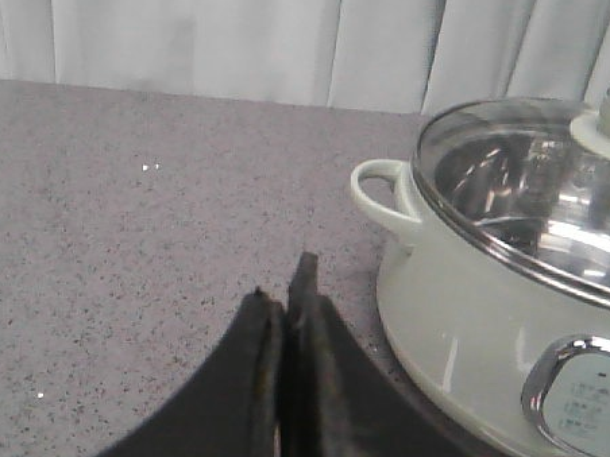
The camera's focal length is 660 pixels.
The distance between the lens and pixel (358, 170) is 16 in.
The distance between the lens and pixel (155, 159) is 25 in.
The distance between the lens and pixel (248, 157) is 26 in.
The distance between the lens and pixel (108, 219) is 22 in.
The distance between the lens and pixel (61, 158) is 25 in.
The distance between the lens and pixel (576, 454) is 13 in.
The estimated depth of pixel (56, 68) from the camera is 30 in.
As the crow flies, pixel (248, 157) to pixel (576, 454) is 17 in.
